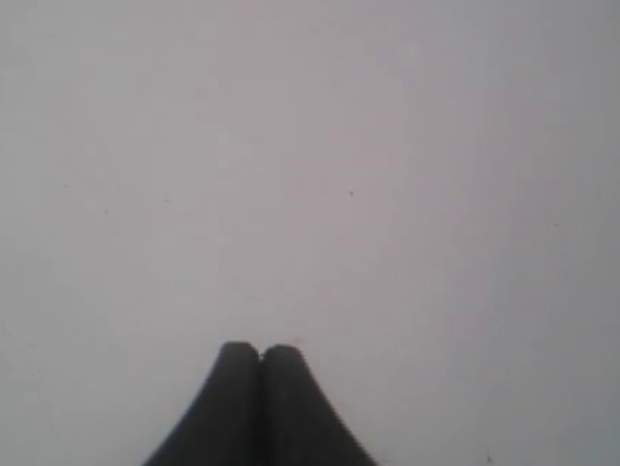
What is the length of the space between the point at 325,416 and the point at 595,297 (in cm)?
32.0

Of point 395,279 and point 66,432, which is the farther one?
point 395,279

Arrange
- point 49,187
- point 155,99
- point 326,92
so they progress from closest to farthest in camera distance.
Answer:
point 49,187 < point 155,99 < point 326,92

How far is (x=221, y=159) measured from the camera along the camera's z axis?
348 mm

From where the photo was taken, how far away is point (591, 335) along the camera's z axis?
370mm

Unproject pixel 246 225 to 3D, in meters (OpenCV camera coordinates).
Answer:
(-0.031, -0.003, 0.340)

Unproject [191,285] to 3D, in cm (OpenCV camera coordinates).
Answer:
(-5.6, 2.5, 32.3)

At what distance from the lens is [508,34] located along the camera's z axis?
0.423 m

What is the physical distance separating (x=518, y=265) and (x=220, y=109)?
176mm

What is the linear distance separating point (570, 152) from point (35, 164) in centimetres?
28.9

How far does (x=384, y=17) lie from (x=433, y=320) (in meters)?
0.177

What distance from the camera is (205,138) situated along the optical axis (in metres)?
0.350

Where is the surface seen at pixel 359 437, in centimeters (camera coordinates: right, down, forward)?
(2.2, 9.3, 32.1)

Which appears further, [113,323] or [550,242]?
[550,242]

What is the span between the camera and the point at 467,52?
41.1 centimetres

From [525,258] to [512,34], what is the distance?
141 millimetres

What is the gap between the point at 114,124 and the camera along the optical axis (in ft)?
1.115

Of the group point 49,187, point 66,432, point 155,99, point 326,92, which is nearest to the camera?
point 66,432

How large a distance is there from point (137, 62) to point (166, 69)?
16mm

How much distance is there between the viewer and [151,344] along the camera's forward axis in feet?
1.017

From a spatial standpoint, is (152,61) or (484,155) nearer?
(152,61)

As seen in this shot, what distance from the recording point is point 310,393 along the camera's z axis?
99 mm

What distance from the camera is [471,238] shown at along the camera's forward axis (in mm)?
370
